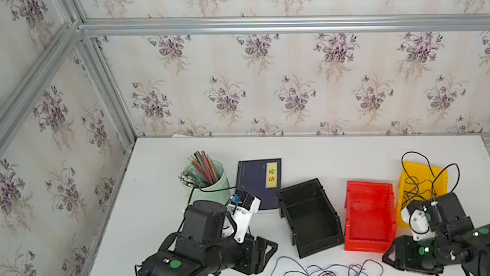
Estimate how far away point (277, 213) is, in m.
1.03
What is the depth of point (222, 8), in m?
0.97
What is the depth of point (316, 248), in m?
0.94
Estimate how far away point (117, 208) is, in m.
1.06
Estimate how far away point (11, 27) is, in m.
0.76
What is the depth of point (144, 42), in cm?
103.2
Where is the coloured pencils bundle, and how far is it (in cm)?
(200, 170), 97.3 cm
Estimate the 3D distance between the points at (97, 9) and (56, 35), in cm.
12.1
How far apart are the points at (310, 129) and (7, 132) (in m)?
0.79
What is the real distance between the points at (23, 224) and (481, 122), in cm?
126.9
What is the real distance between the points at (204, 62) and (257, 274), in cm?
64.2
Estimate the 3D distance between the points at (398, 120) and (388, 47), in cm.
26.6
